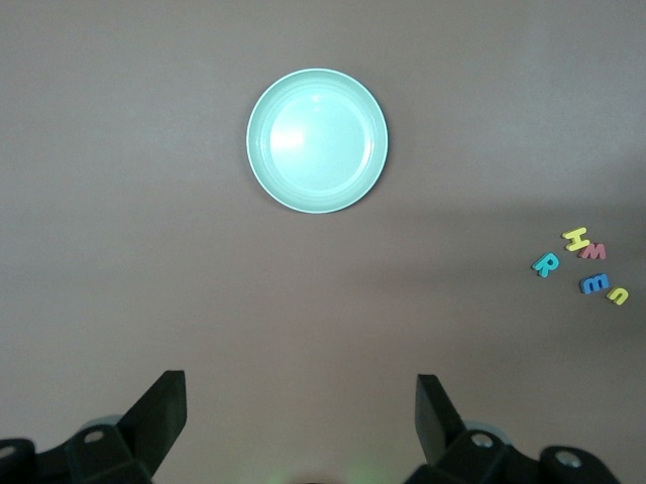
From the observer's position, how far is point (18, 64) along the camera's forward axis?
561 mm

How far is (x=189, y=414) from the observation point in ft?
2.195

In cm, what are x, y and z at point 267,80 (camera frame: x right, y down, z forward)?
(-8.4, -23.9, 56.0)

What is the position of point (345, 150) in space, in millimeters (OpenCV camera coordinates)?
(29, -140, 572)

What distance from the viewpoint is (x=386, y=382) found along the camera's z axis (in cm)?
65.2

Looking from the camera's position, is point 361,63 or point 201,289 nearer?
point 361,63

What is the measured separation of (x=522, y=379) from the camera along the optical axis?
647 mm

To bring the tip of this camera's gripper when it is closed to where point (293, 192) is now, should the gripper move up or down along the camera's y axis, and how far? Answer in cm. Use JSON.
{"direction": "up", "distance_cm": 14.3}

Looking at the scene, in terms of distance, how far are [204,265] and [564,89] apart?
59.5 cm

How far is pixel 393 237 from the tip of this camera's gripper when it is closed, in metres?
0.459

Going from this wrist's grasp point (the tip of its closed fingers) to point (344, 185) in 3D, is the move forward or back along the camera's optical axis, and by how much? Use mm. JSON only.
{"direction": "forward", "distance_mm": 416}

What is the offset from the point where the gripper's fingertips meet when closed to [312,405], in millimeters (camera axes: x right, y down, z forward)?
(-13, 209, 498)

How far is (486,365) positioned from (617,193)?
13.11 inches

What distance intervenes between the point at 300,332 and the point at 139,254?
283mm

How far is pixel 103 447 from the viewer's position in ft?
0.343

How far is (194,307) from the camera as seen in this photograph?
0.630m

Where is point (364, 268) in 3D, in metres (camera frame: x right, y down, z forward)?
(0.061, 0.035, 0.613)

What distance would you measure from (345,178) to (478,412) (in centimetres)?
45.5

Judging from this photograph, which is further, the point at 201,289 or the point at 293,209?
the point at 201,289

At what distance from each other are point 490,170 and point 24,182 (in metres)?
0.707

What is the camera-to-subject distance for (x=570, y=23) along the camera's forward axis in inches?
21.23

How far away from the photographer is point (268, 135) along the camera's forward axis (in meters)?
0.567

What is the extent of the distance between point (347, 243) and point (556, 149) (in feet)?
1.109

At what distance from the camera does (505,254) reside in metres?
0.605

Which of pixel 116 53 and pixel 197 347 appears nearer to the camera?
pixel 116 53
